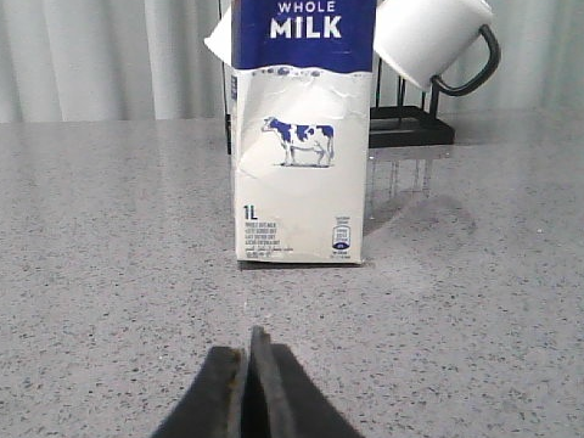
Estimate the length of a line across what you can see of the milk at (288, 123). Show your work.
Physical size ≈ 7.3 cm
Opposite edges: (231, 123), (368, 123)
Apparent size = 368 − 231 = 137 px
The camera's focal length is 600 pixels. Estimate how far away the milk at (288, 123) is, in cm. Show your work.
Depth = focal length × physical size / apparent size = 600 × 7.3 / 137 = 32.0 cm
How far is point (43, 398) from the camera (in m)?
0.253
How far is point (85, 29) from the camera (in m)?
0.729
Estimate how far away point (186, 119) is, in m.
0.763
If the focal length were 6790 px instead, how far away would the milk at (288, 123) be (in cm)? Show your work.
Depth = focal length × physical size / apparent size = 6790 × 7.3 / 137 = 361.8 cm
